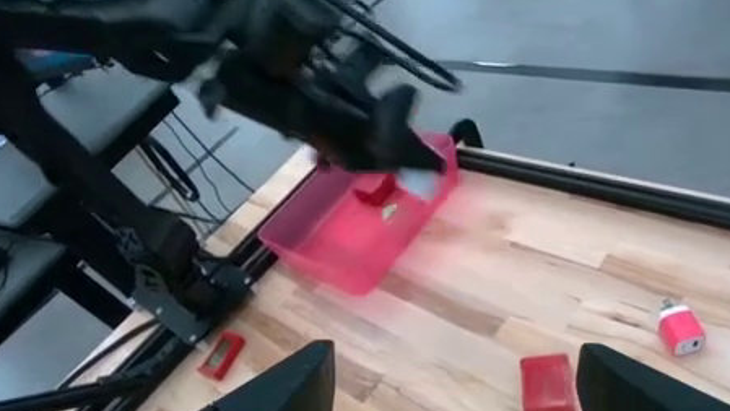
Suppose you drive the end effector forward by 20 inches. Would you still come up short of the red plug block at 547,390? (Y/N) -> N
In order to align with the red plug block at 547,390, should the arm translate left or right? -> Right
